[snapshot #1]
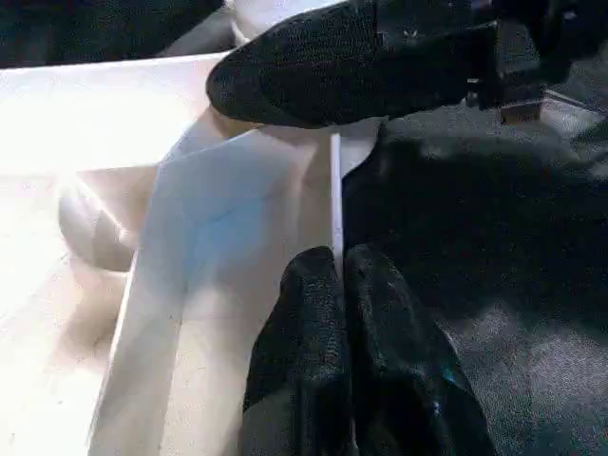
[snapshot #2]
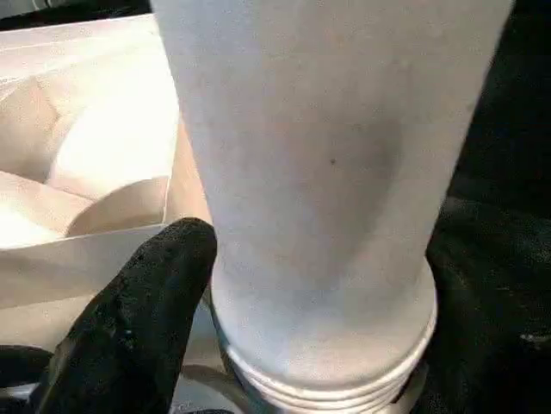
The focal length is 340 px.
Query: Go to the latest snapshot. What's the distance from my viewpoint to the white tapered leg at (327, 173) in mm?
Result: 43
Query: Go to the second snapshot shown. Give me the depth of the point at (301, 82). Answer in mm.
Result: 36
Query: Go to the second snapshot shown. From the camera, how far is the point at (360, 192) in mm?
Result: 45
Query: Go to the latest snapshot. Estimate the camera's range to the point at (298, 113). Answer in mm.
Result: 38
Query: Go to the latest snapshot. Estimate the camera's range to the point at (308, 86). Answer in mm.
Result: 36
